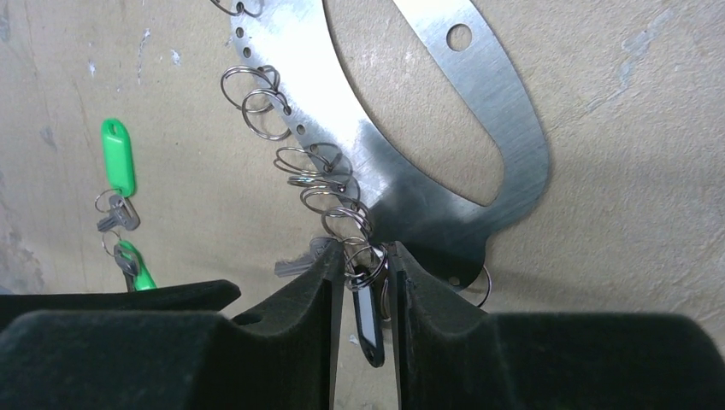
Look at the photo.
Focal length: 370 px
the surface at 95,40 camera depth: 0.20m
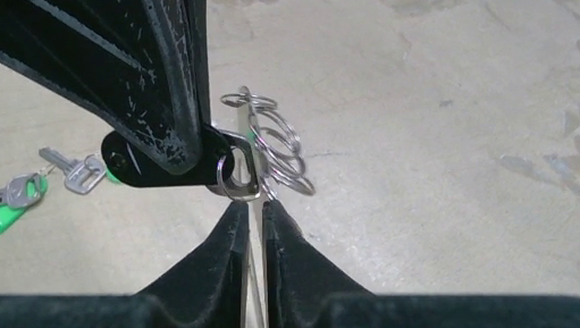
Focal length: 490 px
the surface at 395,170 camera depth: 0.30m
